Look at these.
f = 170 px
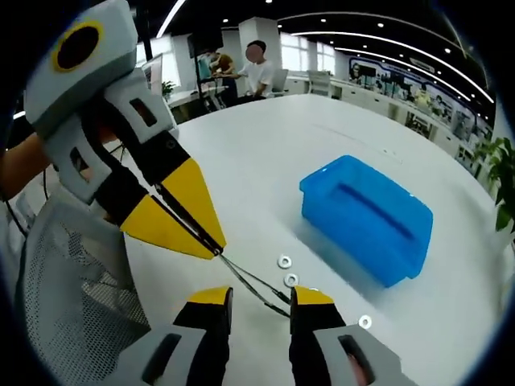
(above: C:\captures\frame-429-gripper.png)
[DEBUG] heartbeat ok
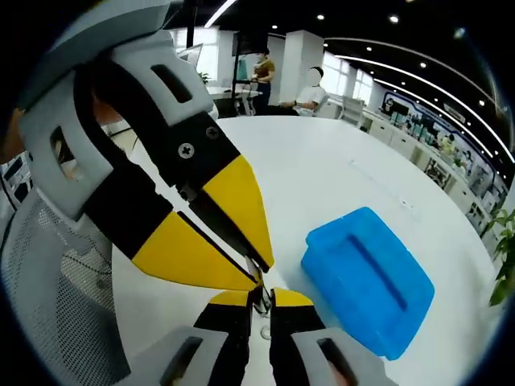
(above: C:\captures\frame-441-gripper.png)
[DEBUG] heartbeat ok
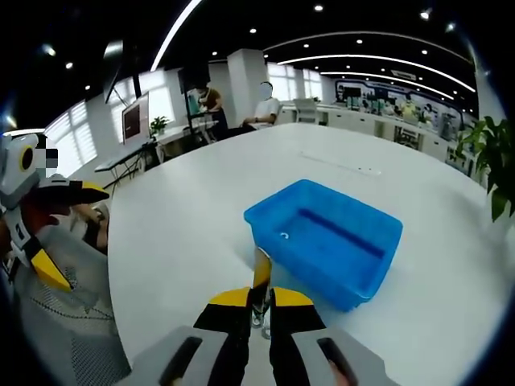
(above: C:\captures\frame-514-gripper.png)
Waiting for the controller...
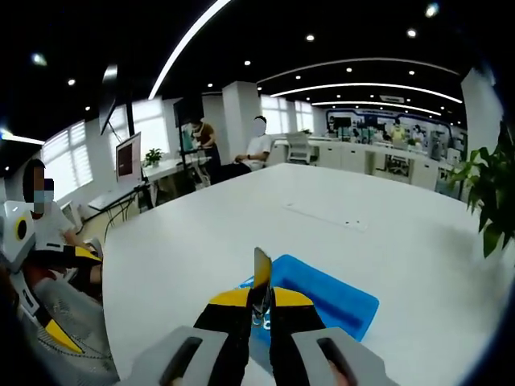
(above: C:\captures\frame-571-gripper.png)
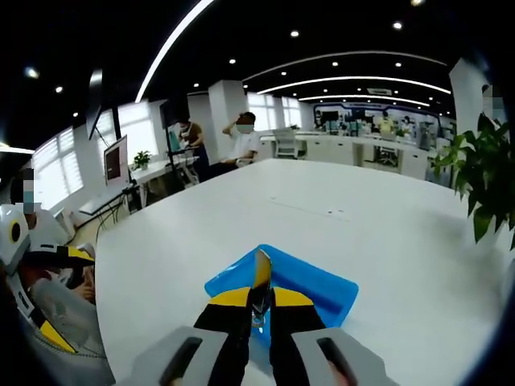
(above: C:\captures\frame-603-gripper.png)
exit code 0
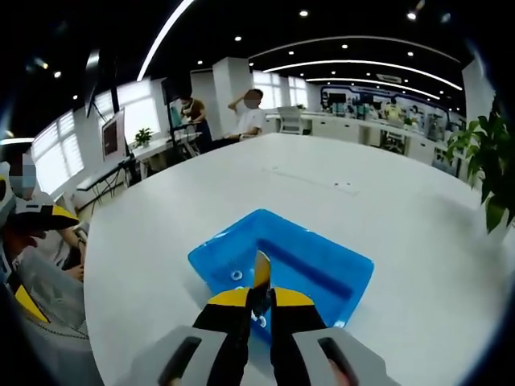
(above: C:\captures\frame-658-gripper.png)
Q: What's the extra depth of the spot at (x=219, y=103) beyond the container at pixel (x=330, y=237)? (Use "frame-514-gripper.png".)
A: 181.4 cm
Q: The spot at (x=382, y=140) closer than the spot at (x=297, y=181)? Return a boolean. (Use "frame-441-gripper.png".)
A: false
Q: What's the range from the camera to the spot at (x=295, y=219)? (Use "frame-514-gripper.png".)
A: 26.1 cm
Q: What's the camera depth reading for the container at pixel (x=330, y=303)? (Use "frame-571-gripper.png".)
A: 20.5 cm
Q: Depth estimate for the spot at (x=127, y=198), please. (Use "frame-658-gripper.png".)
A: 47.8 cm
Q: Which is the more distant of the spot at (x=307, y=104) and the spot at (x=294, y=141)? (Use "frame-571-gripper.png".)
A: the spot at (x=307, y=104)
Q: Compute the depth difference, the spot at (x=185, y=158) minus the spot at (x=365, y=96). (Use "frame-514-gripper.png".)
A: -292.2 cm
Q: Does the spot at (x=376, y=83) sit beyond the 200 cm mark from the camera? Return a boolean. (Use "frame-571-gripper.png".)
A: true
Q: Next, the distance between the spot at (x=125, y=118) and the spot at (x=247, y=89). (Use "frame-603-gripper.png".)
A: 339.5 cm
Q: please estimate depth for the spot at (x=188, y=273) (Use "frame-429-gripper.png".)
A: 17.3 cm
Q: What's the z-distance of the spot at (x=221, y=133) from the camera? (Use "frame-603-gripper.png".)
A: 343.0 cm
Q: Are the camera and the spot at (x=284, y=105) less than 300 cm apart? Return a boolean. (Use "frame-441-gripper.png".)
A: true
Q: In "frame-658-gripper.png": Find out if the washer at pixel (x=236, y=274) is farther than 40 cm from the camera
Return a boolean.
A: false
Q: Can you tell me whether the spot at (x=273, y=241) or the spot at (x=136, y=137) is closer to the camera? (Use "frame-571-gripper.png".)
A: the spot at (x=273, y=241)
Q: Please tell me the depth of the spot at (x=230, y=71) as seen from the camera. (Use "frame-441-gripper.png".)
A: 301.0 cm
